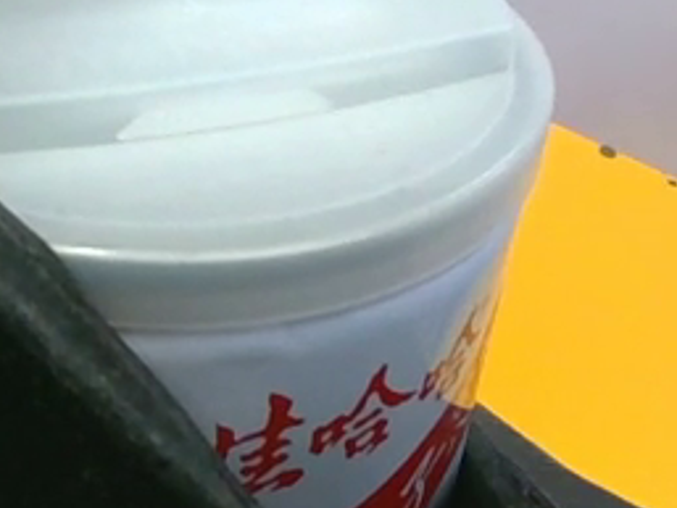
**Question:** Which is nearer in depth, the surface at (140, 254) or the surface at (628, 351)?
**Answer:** surface at (140, 254)

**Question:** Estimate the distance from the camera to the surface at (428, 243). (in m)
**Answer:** 0.075

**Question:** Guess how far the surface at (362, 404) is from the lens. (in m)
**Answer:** 0.081

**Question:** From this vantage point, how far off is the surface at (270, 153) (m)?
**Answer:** 0.075

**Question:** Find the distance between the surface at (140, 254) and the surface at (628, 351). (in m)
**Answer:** 0.339

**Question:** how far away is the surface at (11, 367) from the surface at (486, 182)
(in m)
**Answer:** 0.037

